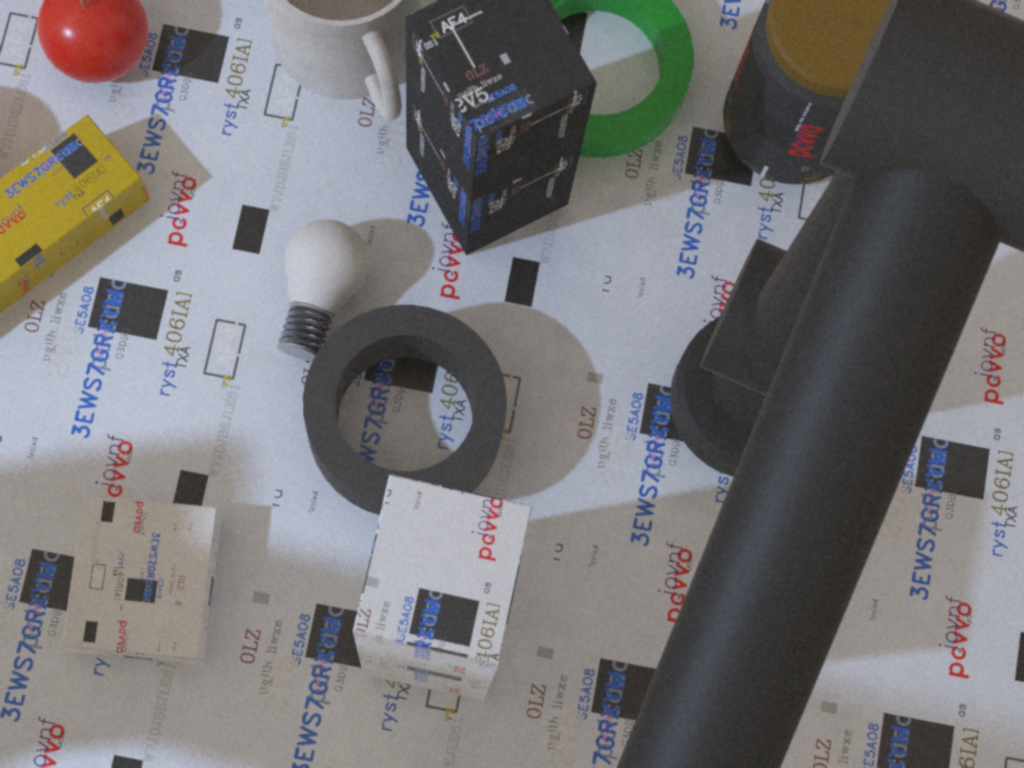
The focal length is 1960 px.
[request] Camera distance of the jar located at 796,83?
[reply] The jar located at 796,83 sits 102.9 cm from the camera.
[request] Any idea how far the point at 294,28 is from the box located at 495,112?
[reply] The real-world distance between the point at 294,28 and the box located at 495,112 is approximately 17.2 cm.
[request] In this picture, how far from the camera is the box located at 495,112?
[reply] The box located at 495,112 has a depth from the camera of 95.7 cm.
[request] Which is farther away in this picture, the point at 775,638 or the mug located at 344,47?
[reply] Seen from the camera, of the point at 775,638 and the mug located at 344,47 the further one is the mug located at 344,47.
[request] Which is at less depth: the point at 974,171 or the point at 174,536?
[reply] Looking at the point at 974,171 and the point at 174,536, what sits nearer the lens is the point at 974,171.
